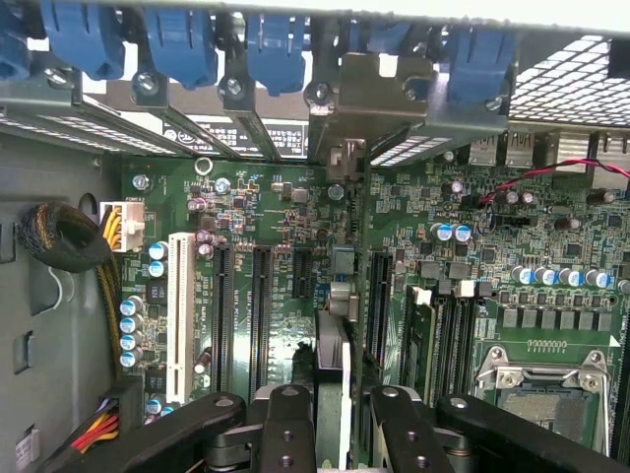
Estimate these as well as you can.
(1) Guess how far point 136,66 is from the lens. Measure in cm. Just the number.
Solution: 8.9
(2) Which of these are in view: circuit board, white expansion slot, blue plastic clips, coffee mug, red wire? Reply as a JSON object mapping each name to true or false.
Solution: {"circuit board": true, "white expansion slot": true, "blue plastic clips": true, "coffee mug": false, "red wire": true}
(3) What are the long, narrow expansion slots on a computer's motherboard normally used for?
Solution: They hold add-in cards and connect them to the computer.
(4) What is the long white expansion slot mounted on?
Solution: The green circuit board
(5) Compared with point 591,270, is the point seen at 332,379 closer to the camera? Answer yes or no.
Solution: yes
(6) Give me the range from the camera to point 152,162. Measure in cm. Just the number.
Solution: 20.0
